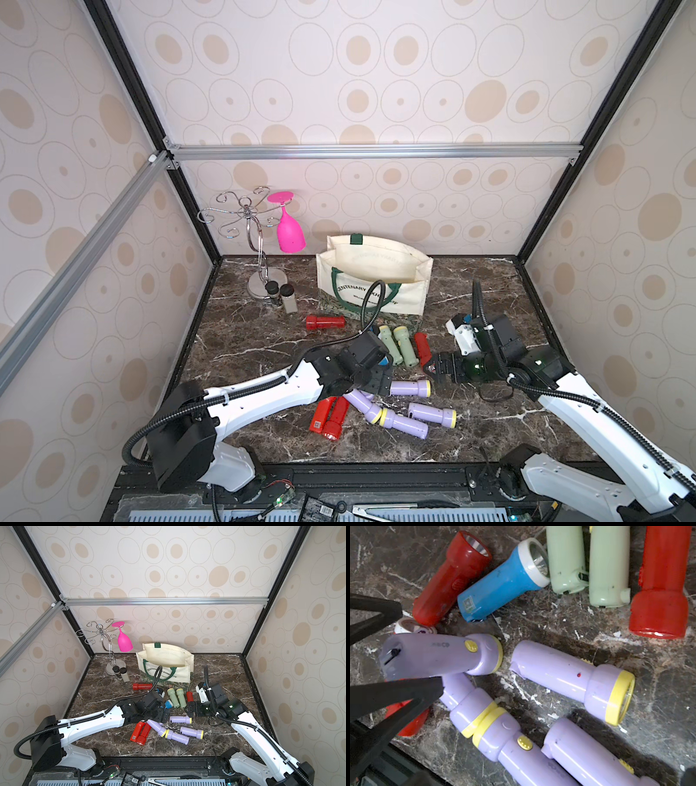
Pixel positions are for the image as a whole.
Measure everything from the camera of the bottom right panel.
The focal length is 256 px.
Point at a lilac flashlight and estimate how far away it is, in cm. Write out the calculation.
Location: (441, 654)
Opposite edges: (378, 655), (502, 648)
Apparent size = √((502 − 378)² + (655 − 648)²) = 124 px
Physical size ≈ 12.4 cm
Depth = focal length × physical size / apparent size = 256 × 12.4 / 124 = 25.6 cm
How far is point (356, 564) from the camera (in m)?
0.435
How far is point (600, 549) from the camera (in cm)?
23.1
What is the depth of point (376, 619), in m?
0.225
